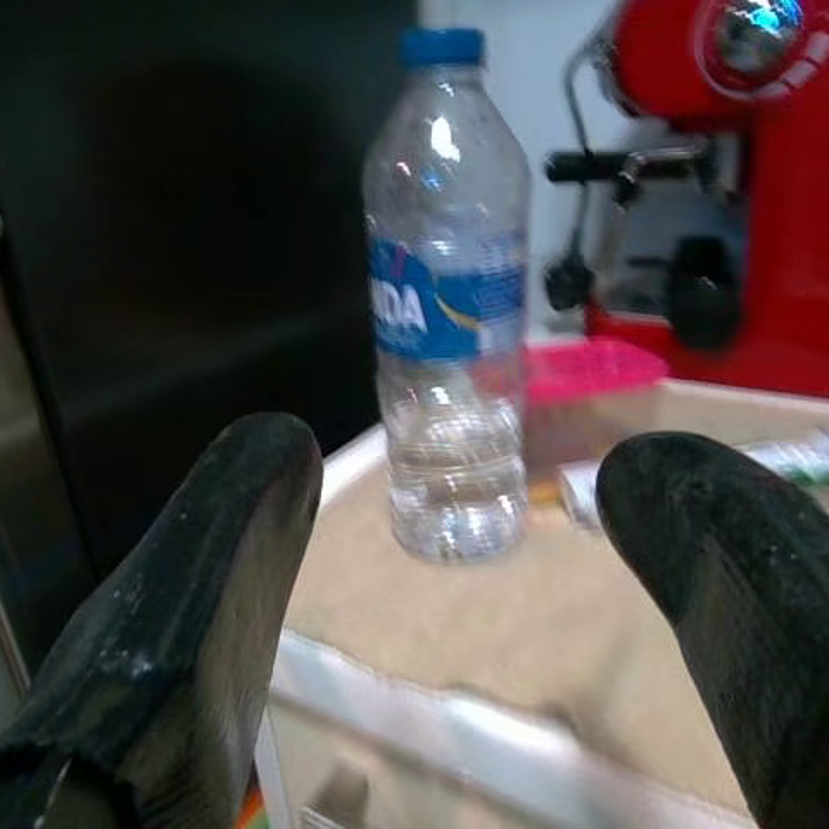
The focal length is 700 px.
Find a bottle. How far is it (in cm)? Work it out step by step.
Pixel: (446, 171)
Opposite edges: (372, 296), (522, 296)
Apparent size = 522 - 372 = 150 px
Real size ≈ 5.5 cm
Depth = focal length × real size / apparent size = 700 × 5.5 / 150 = 25.7 cm
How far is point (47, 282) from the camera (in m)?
0.381
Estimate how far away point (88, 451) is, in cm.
41.7
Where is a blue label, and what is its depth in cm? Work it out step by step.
Pixel: (449, 315)
Opposite edges: (372, 300), (523, 296)
Apparent size = √((523 - 372)² + (300 - 296)²) = 151 px
Real size ≈ 5.5 cm
Depth = focal length × real size / apparent size = 700 × 5.5 / 151 = 25.5 cm
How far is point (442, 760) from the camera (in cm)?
23.5
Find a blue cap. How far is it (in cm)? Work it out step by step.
Pixel: (427, 47)
Opposite edges: (403, 47), (482, 47)
Apparent size = 482 - 403 = 79 px
Real size ≈ 2.7 cm
Depth = focal length × real size / apparent size = 700 × 2.7 / 79 = 23.9 cm
